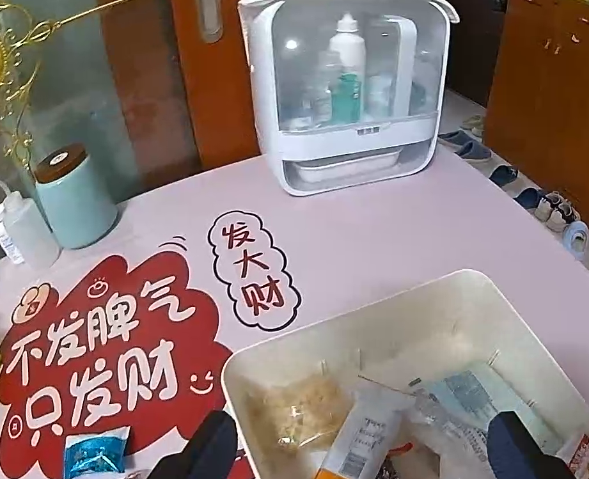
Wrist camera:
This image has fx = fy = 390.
(1) How far does the camera sit from the surface at (x=517, y=94)?
Solution: roughly 177.1 cm
(2) How far does the camera sit from the surface at (x=217, y=422)?
Solution: roughly 10.1 cm
(3) How far does the camera sit from the surface at (x=141, y=298)?
Solution: roughly 46.4 cm
(4) How far does the camera sit from the surface at (x=353, y=66)?
Solution: roughly 49.4 cm
(5) How far does the camera sit from the surface at (x=584, y=473)?
Solution: roughly 16.2 cm
(6) How far does the camera sit from the surface at (x=559, y=447)?
Solution: roughly 24.2 cm
(7) What depth would a depth sensor at the camera report for the surface at (x=52, y=159)?
Solution: roughly 50.7 cm
(8) How far apart, point to point, are the surface at (x=559, y=447) and the surface at (x=52, y=159)?
Solution: roughly 71.6 cm
